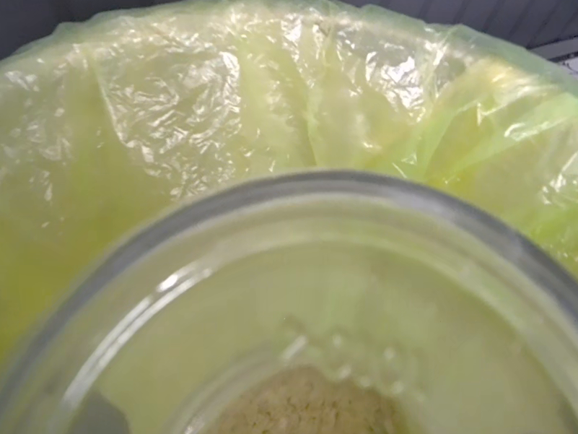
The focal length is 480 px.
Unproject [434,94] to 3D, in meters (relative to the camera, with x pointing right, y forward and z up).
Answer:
(0.053, 0.167, 0.041)

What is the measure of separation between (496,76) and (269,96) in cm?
8.1

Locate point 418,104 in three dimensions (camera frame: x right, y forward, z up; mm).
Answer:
(47, 170, 39)

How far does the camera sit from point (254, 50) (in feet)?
0.536

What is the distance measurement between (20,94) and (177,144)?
0.048 metres

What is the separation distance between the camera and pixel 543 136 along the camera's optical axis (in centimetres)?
16.1

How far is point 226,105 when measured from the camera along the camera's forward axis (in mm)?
168

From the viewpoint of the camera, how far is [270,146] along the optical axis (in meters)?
0.178

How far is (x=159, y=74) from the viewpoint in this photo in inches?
6.11

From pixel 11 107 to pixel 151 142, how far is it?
0.041 metres

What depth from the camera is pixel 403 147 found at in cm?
18.0

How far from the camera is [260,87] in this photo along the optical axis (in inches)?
6.64

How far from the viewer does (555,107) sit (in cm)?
16.0

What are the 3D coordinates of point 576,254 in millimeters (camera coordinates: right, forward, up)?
(99, 163, -11)

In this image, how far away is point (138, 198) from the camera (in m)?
0.171
